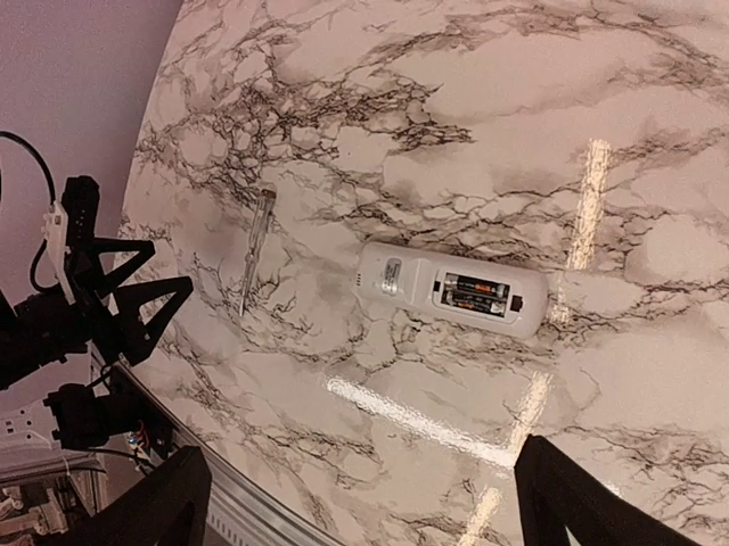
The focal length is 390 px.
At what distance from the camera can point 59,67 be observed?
0.46 meters

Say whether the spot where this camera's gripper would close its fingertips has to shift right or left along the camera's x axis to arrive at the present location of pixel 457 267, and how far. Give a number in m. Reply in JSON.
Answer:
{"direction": "right", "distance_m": 0.067}

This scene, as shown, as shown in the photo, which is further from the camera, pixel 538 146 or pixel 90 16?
pixel 90 16

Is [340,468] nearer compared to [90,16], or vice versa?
[340,468]

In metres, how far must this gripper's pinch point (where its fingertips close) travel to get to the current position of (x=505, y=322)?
0.18

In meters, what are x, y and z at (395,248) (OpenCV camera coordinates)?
(0.030, -0.016, 0.289)

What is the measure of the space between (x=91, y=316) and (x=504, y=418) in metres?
0.32

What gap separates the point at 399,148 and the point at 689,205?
0.738 feet

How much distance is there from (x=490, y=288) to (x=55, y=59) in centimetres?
71.2

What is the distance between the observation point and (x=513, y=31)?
255 mm

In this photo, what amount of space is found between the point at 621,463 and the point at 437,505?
14.8cm

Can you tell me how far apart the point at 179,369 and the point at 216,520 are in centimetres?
21.1

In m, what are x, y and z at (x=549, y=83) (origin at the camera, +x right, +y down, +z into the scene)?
(0.142, -0.137, 0.242)

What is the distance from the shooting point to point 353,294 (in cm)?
32.6

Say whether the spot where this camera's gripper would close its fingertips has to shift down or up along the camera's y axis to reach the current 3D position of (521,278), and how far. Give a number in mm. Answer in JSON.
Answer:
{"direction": "up", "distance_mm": 46}

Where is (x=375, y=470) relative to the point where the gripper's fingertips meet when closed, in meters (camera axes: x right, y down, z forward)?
(0.015, 0.121, 0.214)

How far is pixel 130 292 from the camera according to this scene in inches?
10.44

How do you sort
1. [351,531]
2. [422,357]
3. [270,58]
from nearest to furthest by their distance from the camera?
[422,357], [351,531], [270,58]

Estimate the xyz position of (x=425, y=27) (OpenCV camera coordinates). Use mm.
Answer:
(61, -212, 296)

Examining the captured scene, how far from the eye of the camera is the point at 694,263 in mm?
189

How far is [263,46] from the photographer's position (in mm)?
405

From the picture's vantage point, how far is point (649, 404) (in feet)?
0.66

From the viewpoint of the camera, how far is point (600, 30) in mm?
218

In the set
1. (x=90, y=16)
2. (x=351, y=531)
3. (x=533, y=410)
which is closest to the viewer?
(x=533, y=410)

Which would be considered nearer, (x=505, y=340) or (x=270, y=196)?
(x=505, y=340)

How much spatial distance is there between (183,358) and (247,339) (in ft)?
0.43

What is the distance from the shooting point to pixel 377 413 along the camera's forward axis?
1.016 ft
